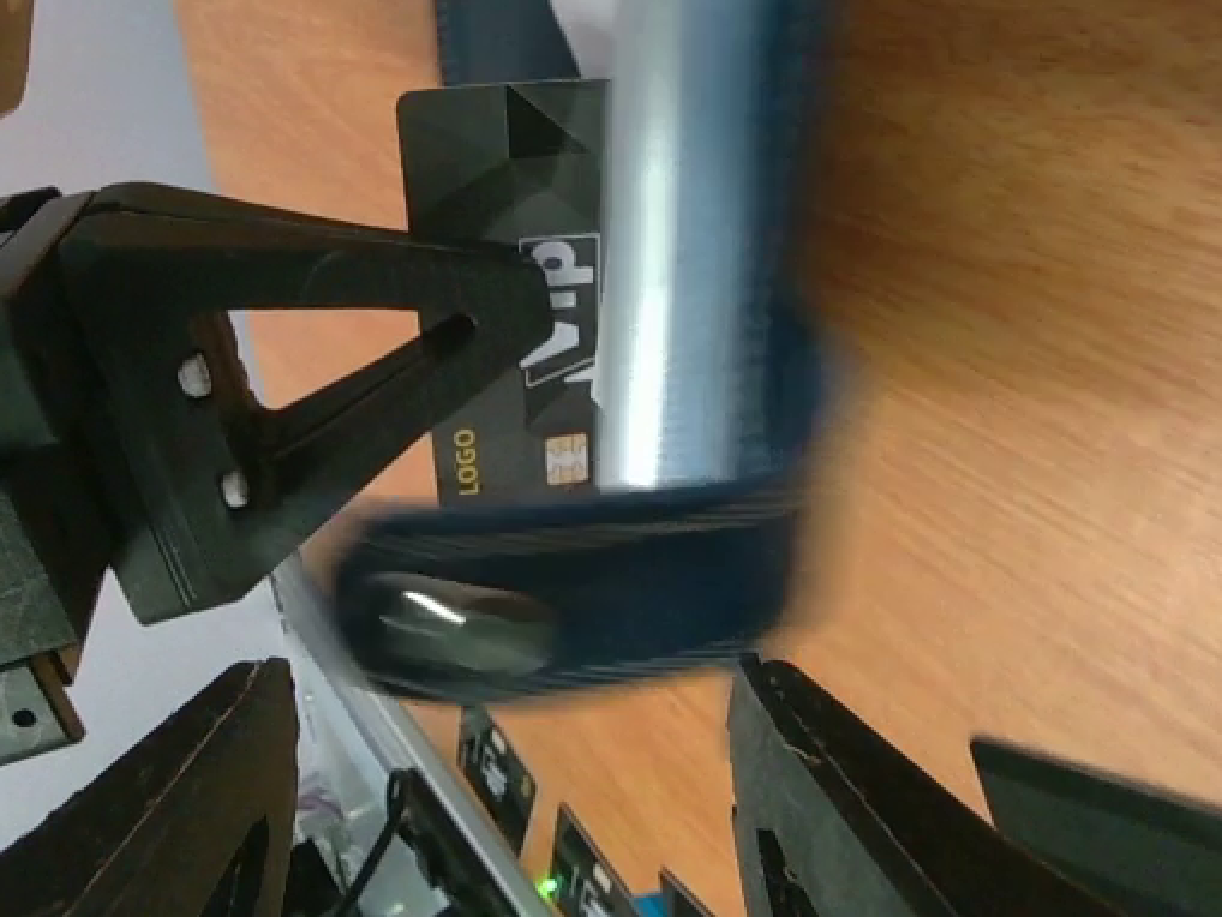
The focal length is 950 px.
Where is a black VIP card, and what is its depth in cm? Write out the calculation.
Location: (495, 774)
Opposite edges: (461, 719), (528, 822)
Span in pixels = sqrt((528 - 461)^2 + (822 - 719)^2) = 123 px
Physical span ≈ 5.1 cm
Depth = focal length * physical span / span in pixels = 950 * 5.1 / 123 = 39.4 cm
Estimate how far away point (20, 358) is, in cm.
11.9
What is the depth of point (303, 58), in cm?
30.6
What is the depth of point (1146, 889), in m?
0.14
